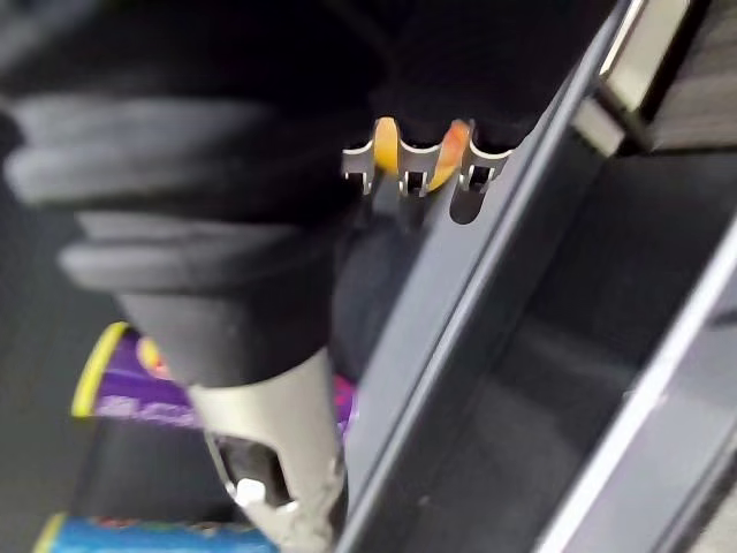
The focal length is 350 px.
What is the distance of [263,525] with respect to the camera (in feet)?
0.40

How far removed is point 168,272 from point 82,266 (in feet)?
0.05

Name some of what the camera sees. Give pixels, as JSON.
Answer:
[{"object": "purple can", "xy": [126, 386]}]

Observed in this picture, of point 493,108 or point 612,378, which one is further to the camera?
point 612,378

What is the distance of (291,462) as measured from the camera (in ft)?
0.33

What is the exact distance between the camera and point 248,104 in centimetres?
4.3

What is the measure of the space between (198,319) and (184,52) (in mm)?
46

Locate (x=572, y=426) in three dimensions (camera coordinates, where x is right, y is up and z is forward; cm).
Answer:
(31.3, -20.1, 51.2)

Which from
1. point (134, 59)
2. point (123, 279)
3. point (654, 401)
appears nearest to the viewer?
point (134, 59)

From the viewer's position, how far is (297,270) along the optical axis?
6.5cm

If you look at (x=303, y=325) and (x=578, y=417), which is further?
(x=578, y=417)

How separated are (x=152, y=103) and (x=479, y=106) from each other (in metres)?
0.06

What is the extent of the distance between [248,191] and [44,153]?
1.07 inches

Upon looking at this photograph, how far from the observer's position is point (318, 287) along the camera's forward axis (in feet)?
0.24

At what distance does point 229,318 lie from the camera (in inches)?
2.67

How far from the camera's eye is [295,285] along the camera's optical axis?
69 millimetres

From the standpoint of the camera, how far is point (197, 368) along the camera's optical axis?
0.08m

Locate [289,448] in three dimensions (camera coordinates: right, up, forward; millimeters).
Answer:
(-20, -44, 97)
